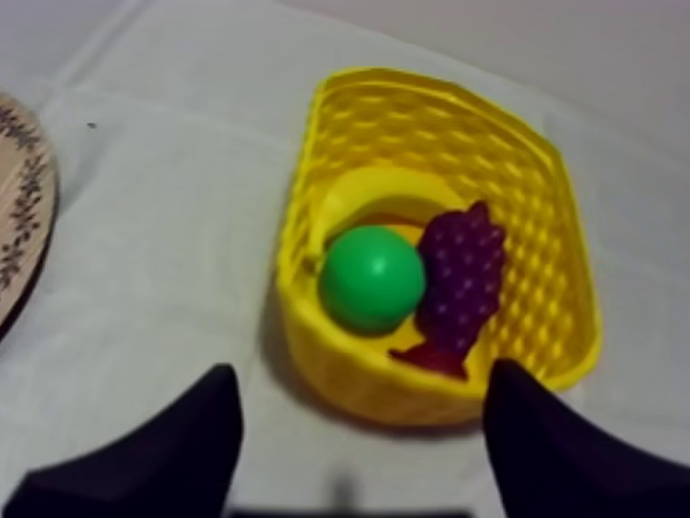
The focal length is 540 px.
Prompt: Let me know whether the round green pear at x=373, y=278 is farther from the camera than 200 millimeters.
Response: yes

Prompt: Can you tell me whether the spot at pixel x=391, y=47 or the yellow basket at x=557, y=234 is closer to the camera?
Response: yellow basket at x=557, y=234

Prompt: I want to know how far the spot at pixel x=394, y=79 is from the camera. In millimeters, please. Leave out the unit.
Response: 340

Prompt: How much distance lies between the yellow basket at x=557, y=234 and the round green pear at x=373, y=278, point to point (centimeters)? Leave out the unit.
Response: 13.4

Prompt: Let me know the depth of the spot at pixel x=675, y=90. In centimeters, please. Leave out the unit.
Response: 53.6

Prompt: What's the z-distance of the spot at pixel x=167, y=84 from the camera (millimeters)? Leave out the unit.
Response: 428

